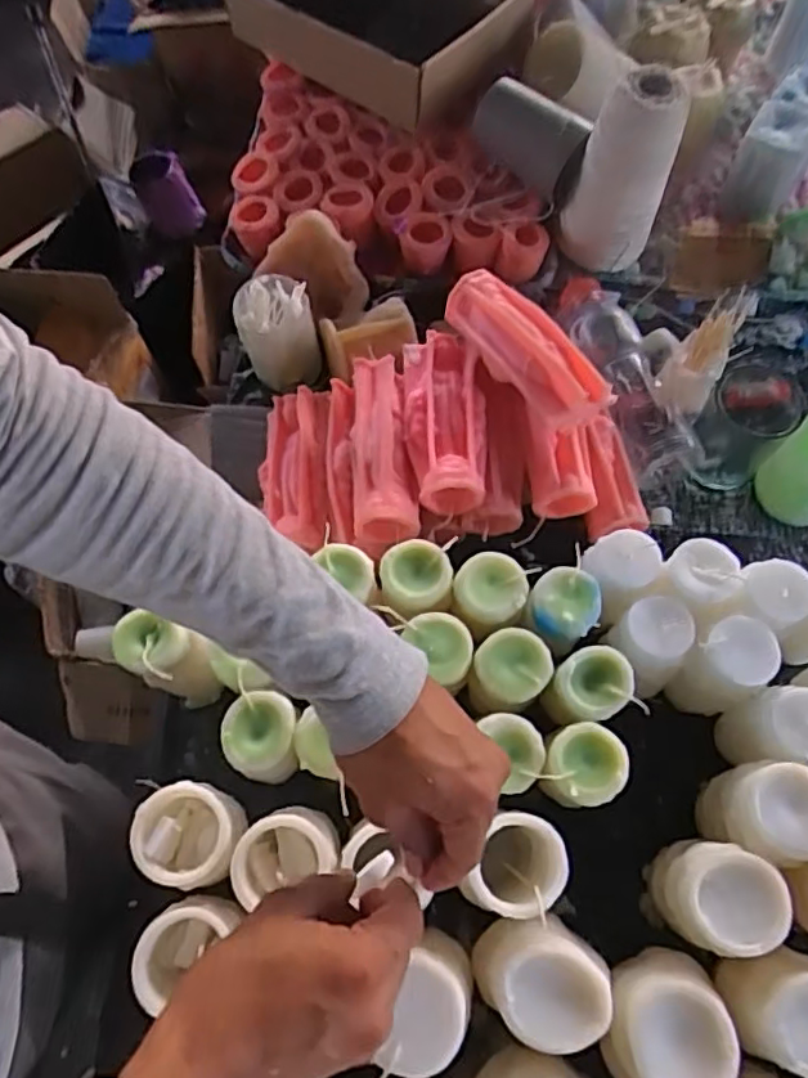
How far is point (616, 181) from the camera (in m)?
0.647
